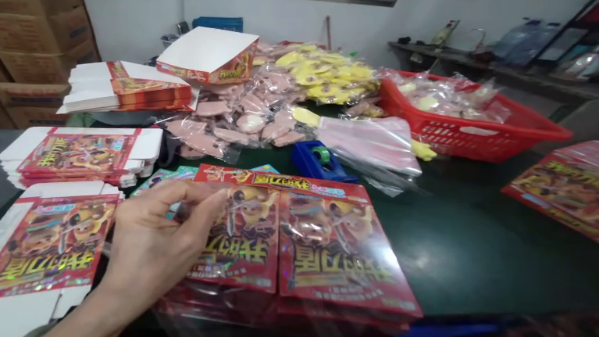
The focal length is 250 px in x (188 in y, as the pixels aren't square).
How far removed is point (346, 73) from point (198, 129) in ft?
2.017

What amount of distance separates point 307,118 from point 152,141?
444mm

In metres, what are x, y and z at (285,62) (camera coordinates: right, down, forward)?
(-0.044, -0.542, 0.888)

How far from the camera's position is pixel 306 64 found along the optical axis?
0.836 m

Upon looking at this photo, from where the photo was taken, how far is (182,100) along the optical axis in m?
0.497

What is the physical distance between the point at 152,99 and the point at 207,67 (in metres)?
0.161

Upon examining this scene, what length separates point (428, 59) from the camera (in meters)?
2.249

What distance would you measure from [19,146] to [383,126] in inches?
30.78

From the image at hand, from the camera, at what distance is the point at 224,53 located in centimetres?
50.3

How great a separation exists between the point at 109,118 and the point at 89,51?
1.509m

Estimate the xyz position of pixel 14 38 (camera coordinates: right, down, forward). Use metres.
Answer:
(-1.429, -0.840, 0.829)

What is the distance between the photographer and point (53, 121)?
132.0 cm

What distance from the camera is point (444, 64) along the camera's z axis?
75.52 inches

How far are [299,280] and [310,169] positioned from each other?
1.008ft

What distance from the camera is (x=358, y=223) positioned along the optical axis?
29.1cm

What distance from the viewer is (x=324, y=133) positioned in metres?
0.661

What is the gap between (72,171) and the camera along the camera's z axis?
328 mm

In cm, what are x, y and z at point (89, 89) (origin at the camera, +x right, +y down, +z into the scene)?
(-43.7, -21.1, 41.0)
